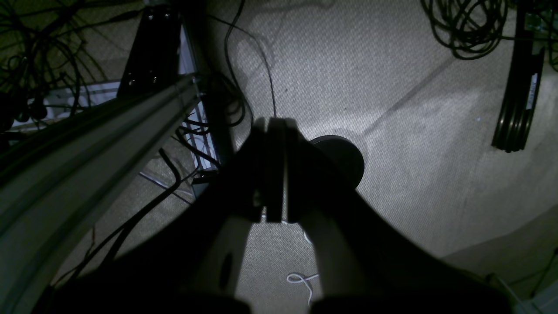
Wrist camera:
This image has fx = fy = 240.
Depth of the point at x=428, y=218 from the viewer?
Around 895 mm

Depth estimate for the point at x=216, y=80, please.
Around 590 mm

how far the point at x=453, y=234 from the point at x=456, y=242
Around 56 mm

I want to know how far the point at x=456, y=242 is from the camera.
Around 977 mm

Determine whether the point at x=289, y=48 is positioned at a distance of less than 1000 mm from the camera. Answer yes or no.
Yes

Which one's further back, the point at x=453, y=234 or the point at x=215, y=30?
The point at x=453, y=234

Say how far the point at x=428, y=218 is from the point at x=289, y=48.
Around 795 mm

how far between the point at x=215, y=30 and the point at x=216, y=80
Around 110 mm

